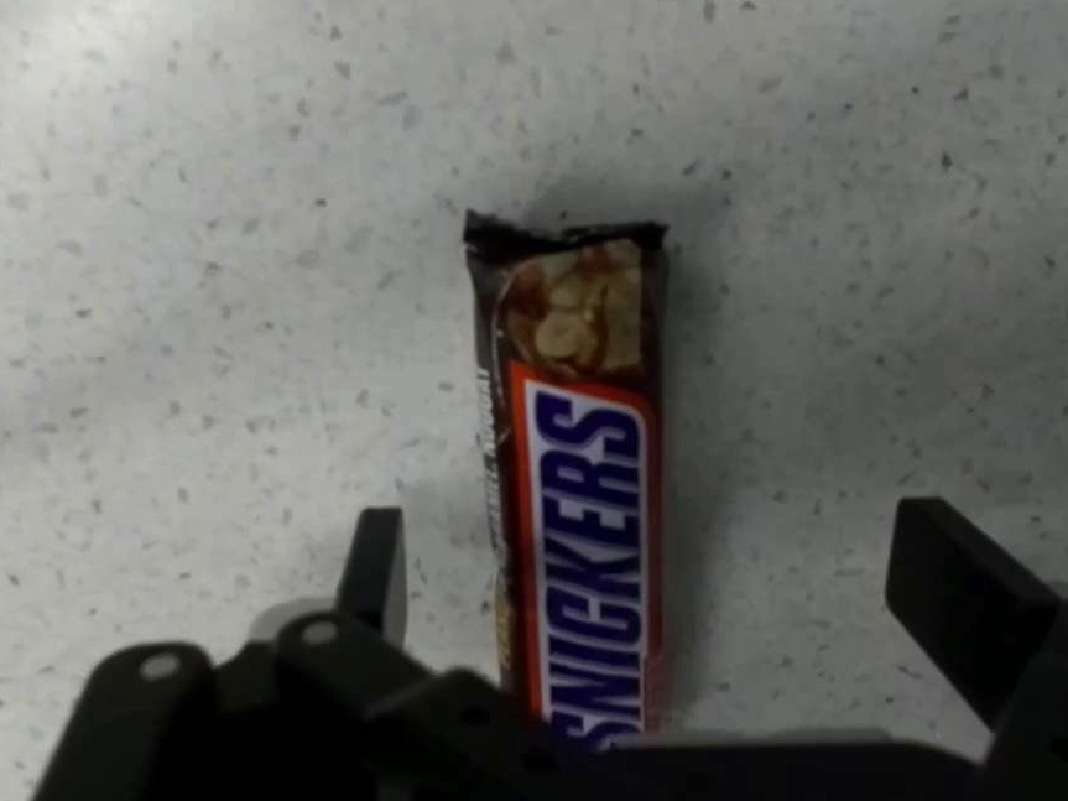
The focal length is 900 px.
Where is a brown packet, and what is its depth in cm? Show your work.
Position in the image: (571, 286)
Opposite edges: (486, 479), (661, 482)
Size in the image = sqrt((661 - 486)**2 + (482 - 479)**2) = 175 px
Actual size ~ 3.1 cm
Depth = focal length * actual size / size in the image = 900 * 3.1 / 175 = 15.9 cm
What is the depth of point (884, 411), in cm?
17.6
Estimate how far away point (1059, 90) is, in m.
0.159
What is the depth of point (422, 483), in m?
0.176
